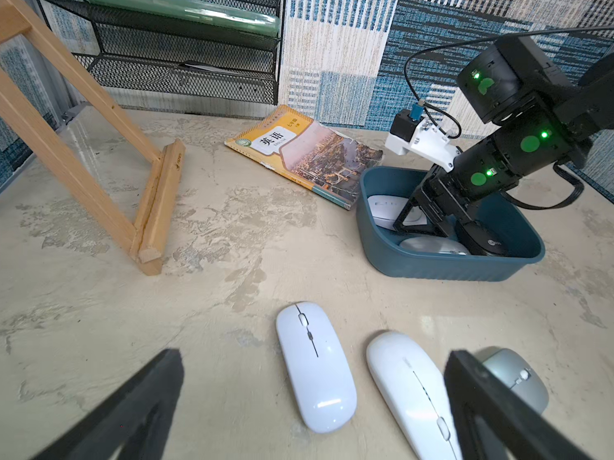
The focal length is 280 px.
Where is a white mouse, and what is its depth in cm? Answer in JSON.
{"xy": [323, 385], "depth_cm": 24.1}
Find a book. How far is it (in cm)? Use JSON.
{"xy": [320, 158], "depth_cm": 50.9}
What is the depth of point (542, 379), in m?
0.30
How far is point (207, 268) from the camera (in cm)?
32.9
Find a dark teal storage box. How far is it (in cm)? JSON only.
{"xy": [389, 180], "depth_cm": 43.1}
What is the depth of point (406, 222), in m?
0.41
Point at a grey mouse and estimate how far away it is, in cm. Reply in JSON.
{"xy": [509, 368], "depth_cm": 28.1}
